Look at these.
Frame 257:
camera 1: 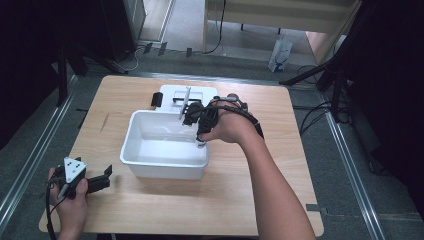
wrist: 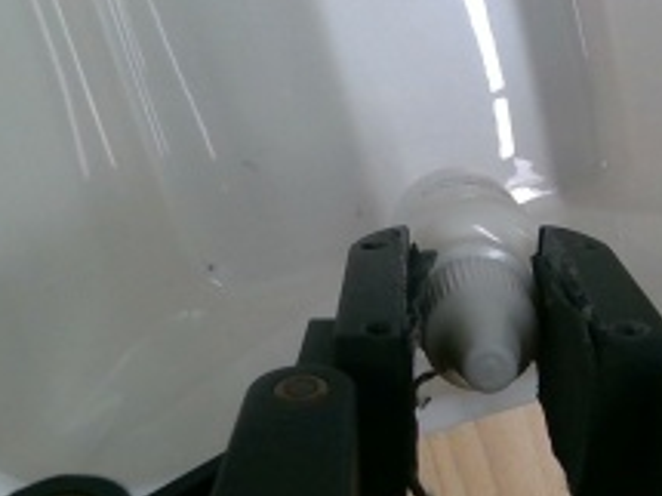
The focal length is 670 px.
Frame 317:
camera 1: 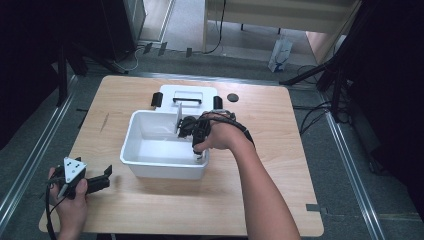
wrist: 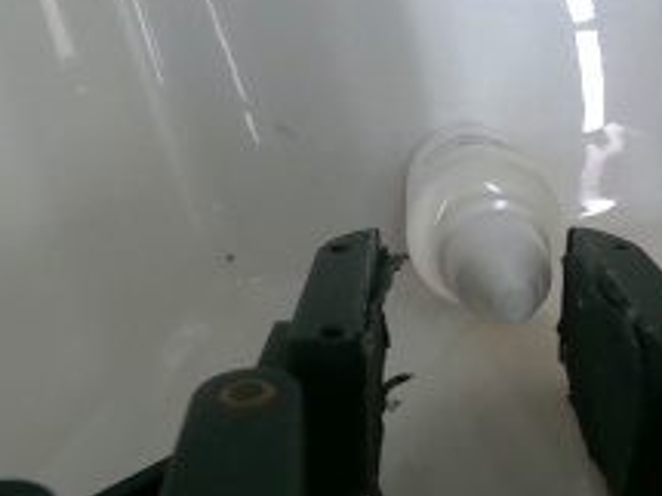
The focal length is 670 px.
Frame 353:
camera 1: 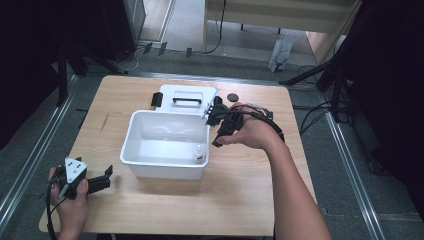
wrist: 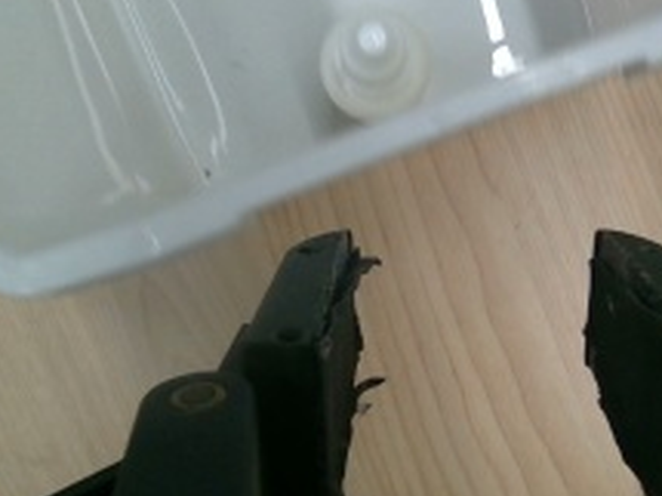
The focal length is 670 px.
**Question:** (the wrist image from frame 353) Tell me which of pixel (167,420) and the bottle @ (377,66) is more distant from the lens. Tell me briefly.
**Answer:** That would be the bottle @ (377,66).

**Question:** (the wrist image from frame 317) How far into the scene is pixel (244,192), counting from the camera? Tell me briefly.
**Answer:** About 0.181 meters.

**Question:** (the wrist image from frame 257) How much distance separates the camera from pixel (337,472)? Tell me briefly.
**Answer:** I'd say 0.061 meters.

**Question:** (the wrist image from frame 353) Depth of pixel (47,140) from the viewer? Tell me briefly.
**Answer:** 0.180 meters from the camera.

